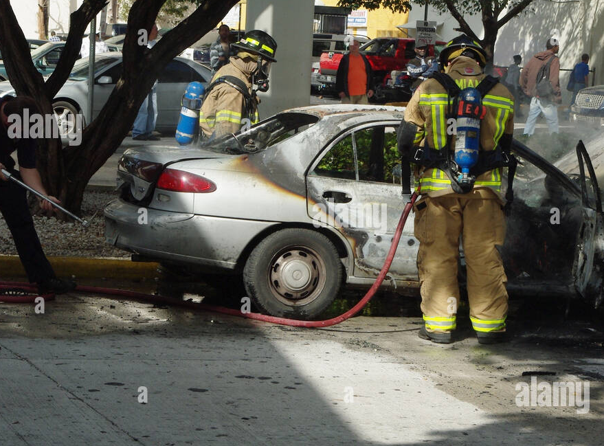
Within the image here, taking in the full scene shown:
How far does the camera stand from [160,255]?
7.38 meters

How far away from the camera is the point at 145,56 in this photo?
32.3 ft

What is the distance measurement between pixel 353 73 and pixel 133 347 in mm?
12707

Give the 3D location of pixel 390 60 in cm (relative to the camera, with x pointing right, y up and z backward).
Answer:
(265, 484, -3216)

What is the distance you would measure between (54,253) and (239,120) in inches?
80.6

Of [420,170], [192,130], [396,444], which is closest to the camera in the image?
[396,444]

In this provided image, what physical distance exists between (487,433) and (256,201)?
8.72 ft

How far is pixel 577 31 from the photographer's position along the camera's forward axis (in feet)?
103

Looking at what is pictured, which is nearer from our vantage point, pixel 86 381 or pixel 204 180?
pixel 86 381

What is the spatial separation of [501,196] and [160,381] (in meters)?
2.68

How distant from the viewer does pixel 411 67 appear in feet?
89.9

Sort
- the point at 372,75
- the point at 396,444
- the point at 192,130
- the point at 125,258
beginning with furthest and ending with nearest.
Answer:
the point at 372,75, the point at 192,130, the point at 125,258, the point at 396,444

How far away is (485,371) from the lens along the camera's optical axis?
6.42m

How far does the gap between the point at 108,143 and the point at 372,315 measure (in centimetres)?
333

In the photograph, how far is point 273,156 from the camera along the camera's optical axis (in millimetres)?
7494

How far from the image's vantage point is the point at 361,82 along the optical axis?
18.6m

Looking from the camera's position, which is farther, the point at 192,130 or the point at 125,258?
the point at 192,130

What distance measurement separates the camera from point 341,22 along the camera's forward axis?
5137 cm

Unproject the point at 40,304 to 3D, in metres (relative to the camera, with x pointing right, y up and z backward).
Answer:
(-1.77, -0.56, -7.38)

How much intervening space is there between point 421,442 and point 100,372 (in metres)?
1.88

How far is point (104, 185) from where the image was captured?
12068mm

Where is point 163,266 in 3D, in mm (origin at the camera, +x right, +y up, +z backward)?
(-1100, -352, -8630)
